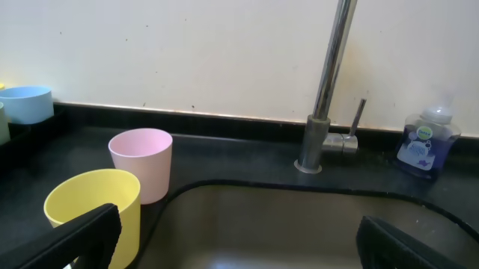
Input: Which direction of camera yaw, left or right, would bring the soap bottle @ (431, 134) closer to the middle of the image?
Output: right
Input: If a tool must reach the yellow cup @ (103, 186) from the side facing the soap bottle @ (431, 134), is that left or right, from the camera's view?
Output: right
Input: Hit the pink cup @ (140, 146) from its right side, as seen in the image: would it move toward the picture's middle?
Output: no
Input: Suppose the image is cut in two down the middle and only the left piece is saved. Is the pink cup @ (140, 146) in the saved piece?
Output: yes
Input: If a waterline drawn on the image rose steadily from its bottom edge, which of the soap bottle @ (431, 134) or the yellow cup @ (103, 186) would it reach first?
Output: the yellow cup
Input: In an unaltered print of this photo, which half, right or left, should you tell a friend to check for the yellow cup @ (103, 186)?
Output: left
